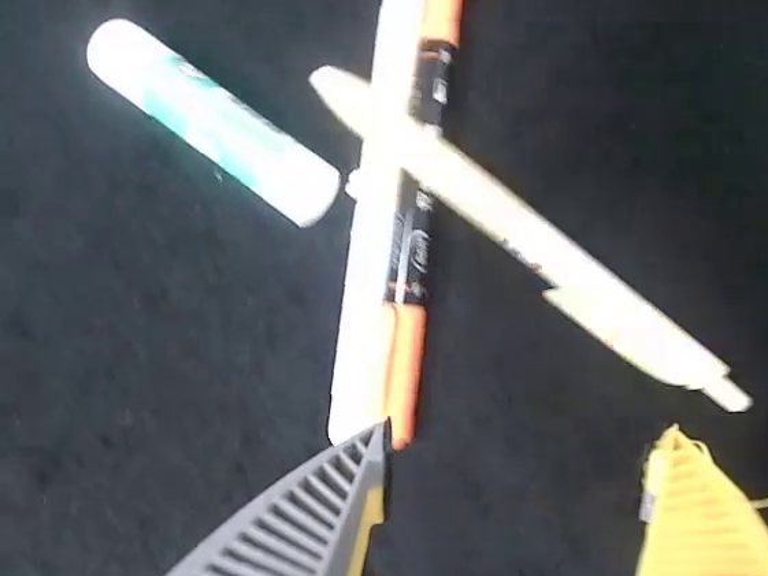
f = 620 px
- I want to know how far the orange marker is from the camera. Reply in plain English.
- 188 mm, roughly.
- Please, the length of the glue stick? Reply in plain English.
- Around 96 mm, longest side.
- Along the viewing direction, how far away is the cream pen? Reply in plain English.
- Roughly 185 mm from the viewpoint.
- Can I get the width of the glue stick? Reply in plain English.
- I'd estimate 20 mm.
